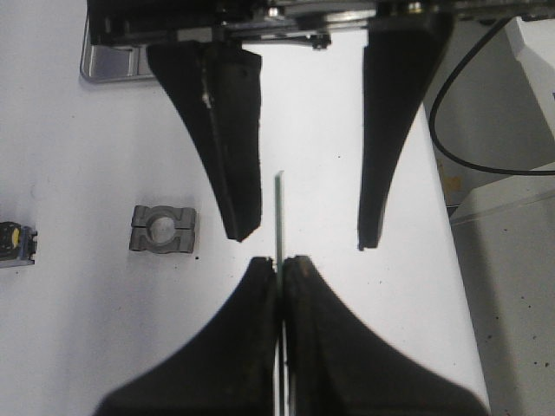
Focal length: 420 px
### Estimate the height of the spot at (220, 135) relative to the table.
23 centimetres

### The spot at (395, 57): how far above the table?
25 centimetres

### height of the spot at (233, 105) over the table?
22 centimetres

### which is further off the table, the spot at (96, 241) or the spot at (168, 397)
The spot at (168, 397)

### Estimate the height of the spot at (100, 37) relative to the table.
25 centimetres

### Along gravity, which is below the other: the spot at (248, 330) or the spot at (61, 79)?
The spot at (61, 79)

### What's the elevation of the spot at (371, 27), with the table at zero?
26 centimetres

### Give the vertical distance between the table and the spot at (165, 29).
25 centimetres

